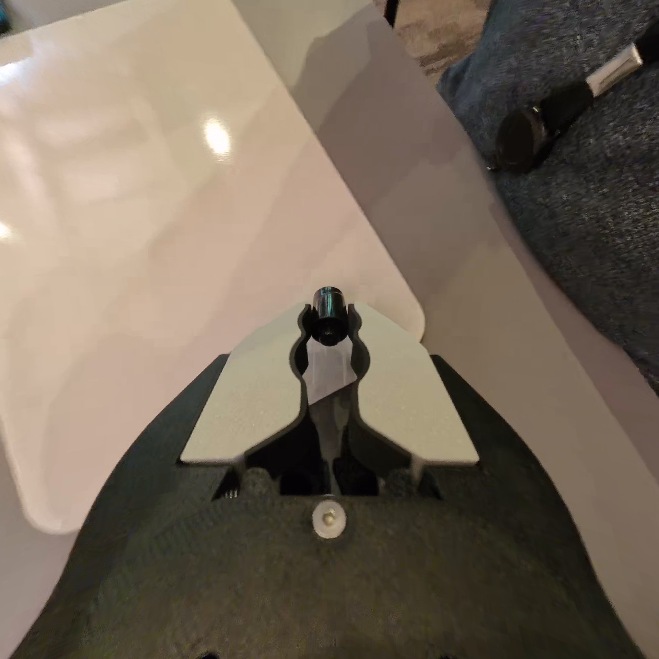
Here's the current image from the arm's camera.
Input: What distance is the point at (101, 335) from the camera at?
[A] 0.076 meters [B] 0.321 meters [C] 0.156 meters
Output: C
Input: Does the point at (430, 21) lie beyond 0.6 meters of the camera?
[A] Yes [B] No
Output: A
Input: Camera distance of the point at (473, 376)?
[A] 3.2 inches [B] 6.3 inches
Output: B
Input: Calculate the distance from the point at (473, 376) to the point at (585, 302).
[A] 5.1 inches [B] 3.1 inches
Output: B
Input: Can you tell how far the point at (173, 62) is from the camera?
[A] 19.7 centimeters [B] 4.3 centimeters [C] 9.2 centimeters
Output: A
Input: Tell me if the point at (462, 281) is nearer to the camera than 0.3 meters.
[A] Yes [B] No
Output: A
